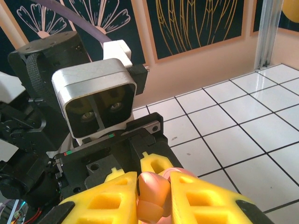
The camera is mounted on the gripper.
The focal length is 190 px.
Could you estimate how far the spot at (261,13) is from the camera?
61.0 centimeters.
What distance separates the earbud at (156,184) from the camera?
8.3 centimeters.
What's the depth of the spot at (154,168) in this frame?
13.3 centimeters.
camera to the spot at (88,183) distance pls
11.7 centimeters.
